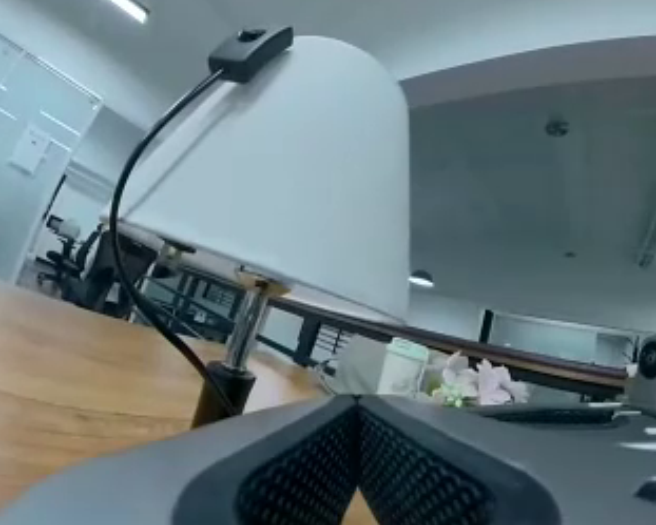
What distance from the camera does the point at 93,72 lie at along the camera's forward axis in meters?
3.814

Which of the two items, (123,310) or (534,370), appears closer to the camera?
(534,370)

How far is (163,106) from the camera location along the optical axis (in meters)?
4.181

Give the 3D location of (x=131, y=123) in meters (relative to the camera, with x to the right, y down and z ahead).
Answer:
(-3.146, -2.131, 4.415)

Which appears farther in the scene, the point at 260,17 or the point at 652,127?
the point at 260,17

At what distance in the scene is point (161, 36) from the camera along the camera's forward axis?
3.343 meters

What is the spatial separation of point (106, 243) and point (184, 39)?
2.801m

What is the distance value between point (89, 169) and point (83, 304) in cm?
411.2

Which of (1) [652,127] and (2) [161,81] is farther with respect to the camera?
(2) [161,81]

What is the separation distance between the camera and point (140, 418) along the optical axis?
0.349 metres

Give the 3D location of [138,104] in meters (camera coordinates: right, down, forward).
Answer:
(-2.907, -2.310, 4.151)

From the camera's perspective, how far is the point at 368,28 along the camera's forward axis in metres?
2.471

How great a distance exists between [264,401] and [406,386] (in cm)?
27.4

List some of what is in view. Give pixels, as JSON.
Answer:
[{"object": "lamp", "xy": [292, 192]}]

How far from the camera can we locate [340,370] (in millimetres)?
768

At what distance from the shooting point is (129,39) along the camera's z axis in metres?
3.362

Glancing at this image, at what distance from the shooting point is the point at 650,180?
2.156 m

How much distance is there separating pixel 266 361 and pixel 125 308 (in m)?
2.187
